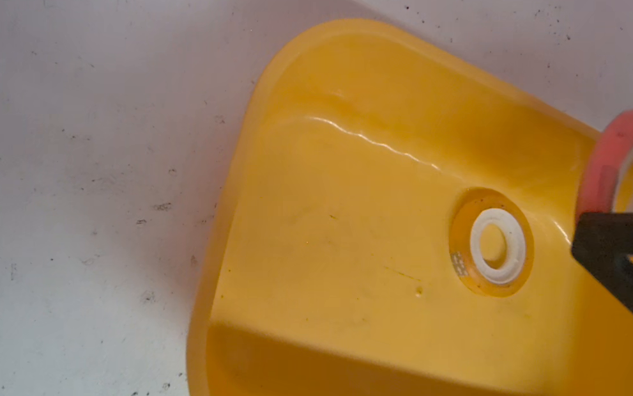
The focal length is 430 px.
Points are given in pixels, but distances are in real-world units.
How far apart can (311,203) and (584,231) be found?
115mm

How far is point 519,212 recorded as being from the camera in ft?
0.860

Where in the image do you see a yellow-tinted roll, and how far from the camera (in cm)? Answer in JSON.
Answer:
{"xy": [492, 244], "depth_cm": 25.6}

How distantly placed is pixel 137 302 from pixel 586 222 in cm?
17.7

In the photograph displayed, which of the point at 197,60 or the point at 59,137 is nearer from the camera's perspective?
the point at 59,137

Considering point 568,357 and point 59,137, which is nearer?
point 59,137

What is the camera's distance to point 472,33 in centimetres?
27.5

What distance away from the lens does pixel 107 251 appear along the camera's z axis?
0.586 feet

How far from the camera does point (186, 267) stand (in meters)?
0.190

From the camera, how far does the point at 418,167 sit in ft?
0.806

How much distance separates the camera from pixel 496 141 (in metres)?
0.227

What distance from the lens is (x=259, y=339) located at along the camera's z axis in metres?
0.200

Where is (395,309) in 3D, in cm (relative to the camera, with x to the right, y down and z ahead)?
(4.2, 5.6, 22.9)

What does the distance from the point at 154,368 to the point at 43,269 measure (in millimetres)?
60

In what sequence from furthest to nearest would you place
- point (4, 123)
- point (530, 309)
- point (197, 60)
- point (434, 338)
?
point (530, 309) → point (434, 338) → point (197, 60) → point (4, 123)

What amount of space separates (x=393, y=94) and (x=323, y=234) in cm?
7.1

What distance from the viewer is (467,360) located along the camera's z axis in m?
0.242

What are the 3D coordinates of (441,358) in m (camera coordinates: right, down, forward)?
(0.068, 0.083, 0.236)
